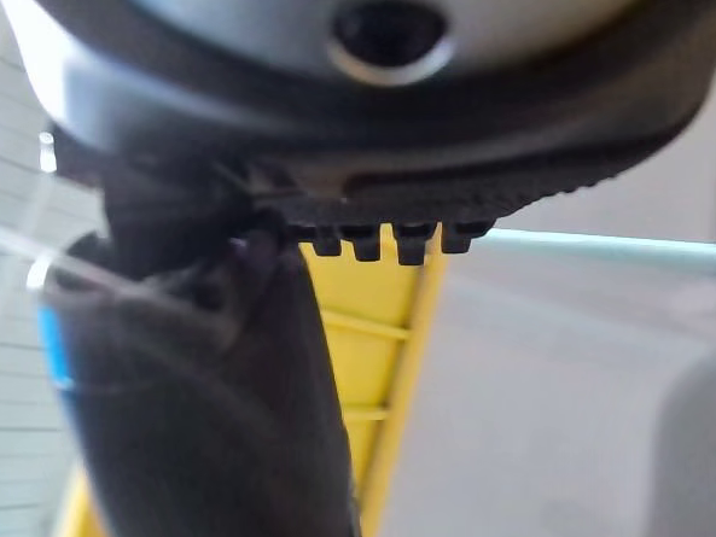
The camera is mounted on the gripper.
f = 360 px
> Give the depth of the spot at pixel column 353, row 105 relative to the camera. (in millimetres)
Around 49 millimetres
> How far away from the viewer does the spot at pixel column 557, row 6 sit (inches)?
Around 1.7 inches
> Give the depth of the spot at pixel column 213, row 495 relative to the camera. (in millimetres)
Around 61 millimetres
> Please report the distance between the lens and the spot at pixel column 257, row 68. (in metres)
Around 0.046 metres
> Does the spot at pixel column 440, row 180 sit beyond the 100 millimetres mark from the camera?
No
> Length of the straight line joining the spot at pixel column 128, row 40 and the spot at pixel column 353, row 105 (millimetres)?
Around 27 millimetres
